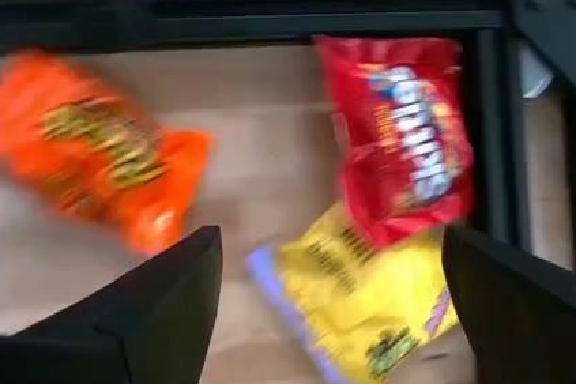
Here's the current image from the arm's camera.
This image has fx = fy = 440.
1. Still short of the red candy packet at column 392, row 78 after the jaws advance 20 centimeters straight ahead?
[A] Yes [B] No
[B] No
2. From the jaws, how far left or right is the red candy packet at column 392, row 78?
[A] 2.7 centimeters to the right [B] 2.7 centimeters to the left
[A] 2.7 centimeters to the right
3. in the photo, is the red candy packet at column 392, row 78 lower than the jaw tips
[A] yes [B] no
[B] no
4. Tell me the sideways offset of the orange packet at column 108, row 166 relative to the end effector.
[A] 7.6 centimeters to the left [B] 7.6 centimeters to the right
[A] 7.6 centimeters to the left
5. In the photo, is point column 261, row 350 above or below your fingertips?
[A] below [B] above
[A] below
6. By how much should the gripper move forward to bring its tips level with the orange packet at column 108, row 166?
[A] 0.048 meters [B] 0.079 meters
[A] 0.048 meters
